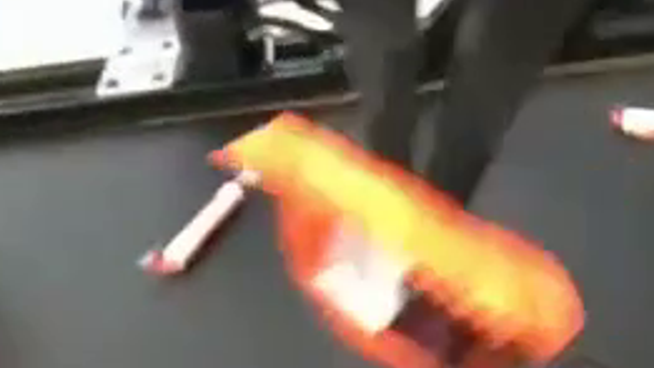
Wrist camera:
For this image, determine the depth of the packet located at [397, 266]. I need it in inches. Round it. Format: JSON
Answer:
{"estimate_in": 5}
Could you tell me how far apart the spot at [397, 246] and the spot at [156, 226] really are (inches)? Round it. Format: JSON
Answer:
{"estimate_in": 14}
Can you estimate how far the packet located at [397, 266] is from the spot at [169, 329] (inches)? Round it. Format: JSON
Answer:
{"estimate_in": 11}
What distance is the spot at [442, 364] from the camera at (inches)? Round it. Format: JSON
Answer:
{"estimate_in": 5}
